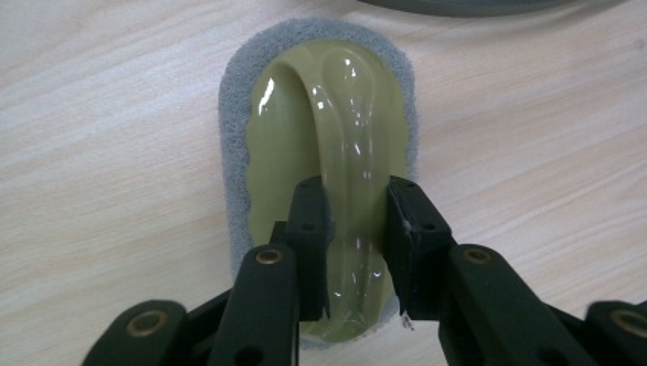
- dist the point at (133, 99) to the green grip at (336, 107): 0.096 m
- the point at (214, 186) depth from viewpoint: 0.152 m
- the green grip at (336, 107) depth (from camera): 0.097 m
